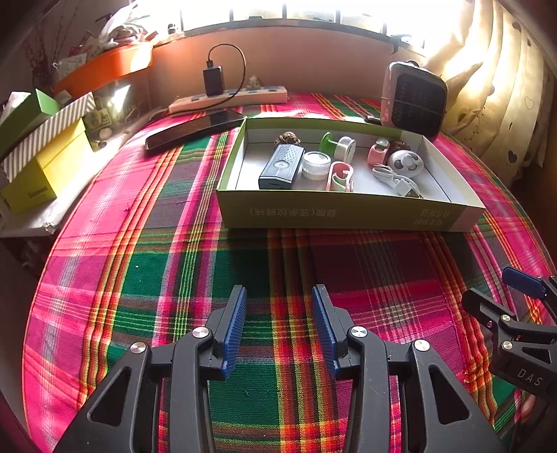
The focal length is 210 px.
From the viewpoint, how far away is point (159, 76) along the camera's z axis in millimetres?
409

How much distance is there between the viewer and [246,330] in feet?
0.38

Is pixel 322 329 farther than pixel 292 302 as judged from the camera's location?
No

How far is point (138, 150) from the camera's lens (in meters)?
0.27

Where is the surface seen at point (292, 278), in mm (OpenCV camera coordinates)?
(9, 27, 136)

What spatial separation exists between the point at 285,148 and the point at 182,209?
0.11 m

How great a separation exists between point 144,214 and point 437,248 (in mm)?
268

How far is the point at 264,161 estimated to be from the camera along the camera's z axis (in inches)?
8.65

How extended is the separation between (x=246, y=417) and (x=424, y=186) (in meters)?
0.27

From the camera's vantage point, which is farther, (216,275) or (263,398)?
(216,275)

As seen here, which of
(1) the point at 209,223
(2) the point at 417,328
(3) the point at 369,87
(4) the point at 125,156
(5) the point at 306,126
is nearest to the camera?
(2) the point at 417,328

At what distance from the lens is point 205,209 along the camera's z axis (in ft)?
0.58

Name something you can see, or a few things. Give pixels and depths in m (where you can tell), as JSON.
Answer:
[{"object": "white cable", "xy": [397, 179]}, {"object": "dark phone", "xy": [195, 128], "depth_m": 0.274}, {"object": "small white fan", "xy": [405, 162], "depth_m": 0.196}, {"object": "white jar", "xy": [316, 164], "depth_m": 0.185}, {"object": "black charger", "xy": [213, 81], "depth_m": 0.346}, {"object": "small grey heater", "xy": [412, 99], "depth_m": 0.239}]

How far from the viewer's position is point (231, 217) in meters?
0.15

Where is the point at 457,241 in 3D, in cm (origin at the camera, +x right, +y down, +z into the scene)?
(17.1, 0.4, 15.3)

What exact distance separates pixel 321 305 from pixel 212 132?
0.28 metres

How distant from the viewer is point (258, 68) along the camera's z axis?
0.44 m

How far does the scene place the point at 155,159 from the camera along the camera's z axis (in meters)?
0.24
